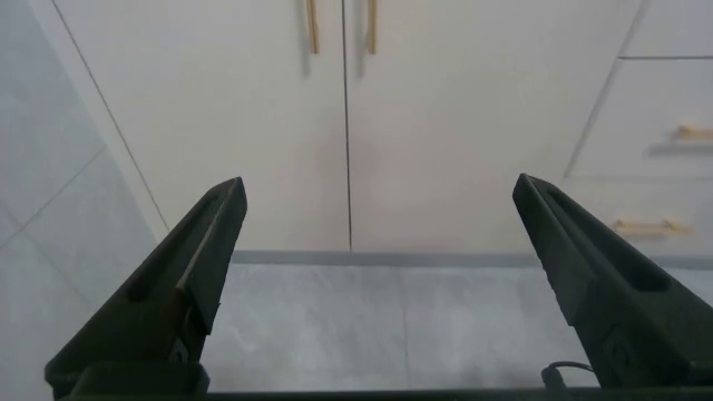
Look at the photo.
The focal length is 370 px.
The spot at pixel (x=262, y=221) is at a depth of 81 cm.
The direct distance between the spot at pixel (x=636, y=66) and the spot at pixel (x=527, y=97) works out to 17 cm.
Looking through the camera, the double cupboard doors near (x=345, y=121) is about 64 cm away.
The spot at pixel (x=445, y=28) lies at a distance from the double cupboard doors near (x=345, y=121) of about 22 cm.
Of the two, the spot at pixel (x=636, y=66) and the spot at pixel (x=13, y=117), the farther is the spot at pixel (x=636, y=66).
